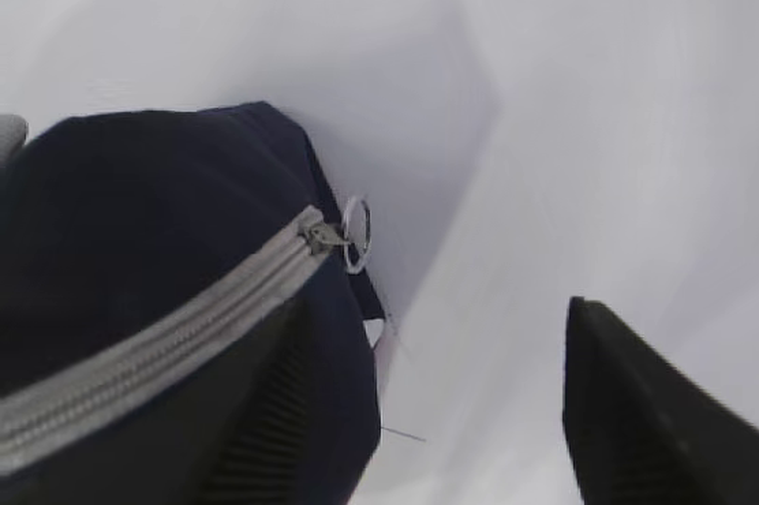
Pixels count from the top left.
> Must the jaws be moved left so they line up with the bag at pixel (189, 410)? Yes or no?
yes
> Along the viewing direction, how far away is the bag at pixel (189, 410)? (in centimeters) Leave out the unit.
8.3
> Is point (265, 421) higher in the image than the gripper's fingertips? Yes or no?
no
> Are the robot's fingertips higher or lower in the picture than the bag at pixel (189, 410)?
higher
